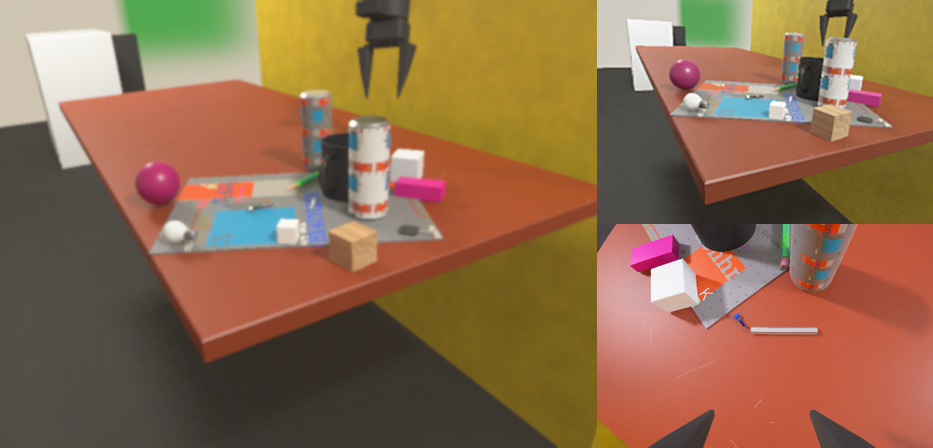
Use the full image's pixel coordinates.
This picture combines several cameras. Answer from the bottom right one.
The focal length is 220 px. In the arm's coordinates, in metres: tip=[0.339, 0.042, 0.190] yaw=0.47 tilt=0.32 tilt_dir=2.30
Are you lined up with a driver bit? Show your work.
Driver bit: pixel (784, 330)
Spot straight below the gripper: (770, 398)
Error right in the picture ≈ 0.016 m
Error up in the picture ≈ 0.074 m
Picture right, in the arm's axes = (cos(yaw), sin(yaw)) = (cos(0.47), sin(0.47)) = (0.892, 0.453)
Picture up, in the arm's axes = (-sin(yaw), cos(yaw)) = (-0.453, 0.892)
Move = error right × picture right + error up × picture up = 0.016 × (0.892, 0.453) + 0.074 × (-0.453, 0.892) = (-0.019, 0.073) m
Target = tip + move = (0.339, 0.042) + (-0.019, 0.073) = (0.320, 0.115) m
Distance to move = √((-0.019)² + 0.073²) = 0.075 m
Lined up (within 0.02 m)? 0.075 ≥ 0.02, so no
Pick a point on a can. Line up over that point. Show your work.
Can: pixel (821, 227)
Spot straight below the gripper: (770, 398)
Error right in the picture ≈ 0.043 m
Error up in the picture ≈ 0.120 m
Picture right, in the arm's axes = (cos(yaw), sin(yaw)) = (cos(0.47), sin(0.47)) = (0.892, 0.453)
Picture up, in the arm's axes = (-sin(yaw), cos(yaw)) = (-0.453, 0.892)
Move = error right × picture right + error up × picture up = 0.043 × (0.892, 0.453) + 0.120 × (-0.453, 0.892) = (-0.016, 0.127) m
Target = tip + move = (0.339, 0.042) + (-0.016, 0.127) = (0.323, 0.169) m
Distance to move = √((-0.016)² + 0.127²) = 0.128 m
Lined up before the move (within 0.02 m)? 0.128 ≥ 0.02, so no
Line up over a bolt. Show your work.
Bolt: pixel (739, 318)
Spot straight below the gripper: (770, 398)
Error right in the picture ≈ -0.034 m
Error up in the picture ≈ 0.089 m
Picture right, in the arm's axes = (cos(yaw), sin(yaw)) = (cos(0.47), sin(0.47)) = (0.892, 0.453)
Picture up, in the arm's axes = (-sin(yaw), cos(yaw)) = (-0.453, 0.892)
Move = error right × picture right + error up × picture up = -0.034 × (0.892, 0.453) + 0.089 × (-0.453, 0.892) = (-0.071, 0.064) m
Target = tip + move = (0.339, 0.042) + (-0.071, 0.064) = (0.268, 0.106) m
Distance to move = √((-0.071)² + 0.064²) = 0.096 m
Lined up before the move (within 0.02 m)? 0.096 ≥ 0.02, so no
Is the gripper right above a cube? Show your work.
Cube: pixel (673, 286)
Spot straight below the gripper: (770, 398)
Error right in the picture ≈ -0.100 m
Error up in the picture ≈ 0.117 m
Picture right, in the arm's axes = (cos(yaw), sin(yaw)) = (cos(0.47), sin(0.47)) = (0.892, 0.453)
Picture up, in the arm's axes = (-sin(yaw), cos(yaw)) = (-0.453, 0.892)
Move = error right × picture right + error up × picture up = -0.100 × (0.892, 0.453) + 0.117 × (-0.453, 0.892) = (-0.142, 0.059) m
Target = tip + move = (0.339, 0.042) + (-0.142, 0.059) = (0.197, 0.101) m
Distance to move = √((-0.142)² + 0.059²) = 0.154 m
Lined up (within 0.02 m)? 0.154 ≥ 0.02, so no
